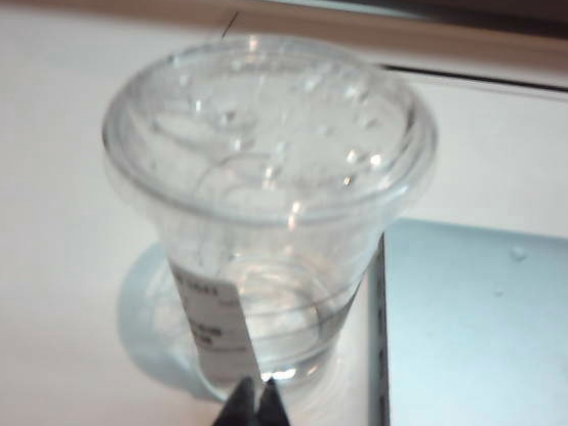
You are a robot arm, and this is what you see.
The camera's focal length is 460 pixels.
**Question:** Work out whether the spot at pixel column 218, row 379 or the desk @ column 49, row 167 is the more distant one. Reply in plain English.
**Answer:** My answer is the desk @ column 49, row 167.

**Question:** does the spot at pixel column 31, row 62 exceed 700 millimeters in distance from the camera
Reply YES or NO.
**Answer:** NO

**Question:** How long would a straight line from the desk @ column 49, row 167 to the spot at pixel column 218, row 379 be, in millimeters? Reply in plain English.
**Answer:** The distance is about 200 millimeters.

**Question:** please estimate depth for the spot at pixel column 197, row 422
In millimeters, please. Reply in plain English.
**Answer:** Around 193 millimeters.

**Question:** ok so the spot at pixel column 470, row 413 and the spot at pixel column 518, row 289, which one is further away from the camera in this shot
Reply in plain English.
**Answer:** The spot at pixel column 518, row 289.

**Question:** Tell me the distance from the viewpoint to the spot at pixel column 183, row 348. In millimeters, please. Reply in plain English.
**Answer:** Roughly 216 millimeters from the viewpoint.

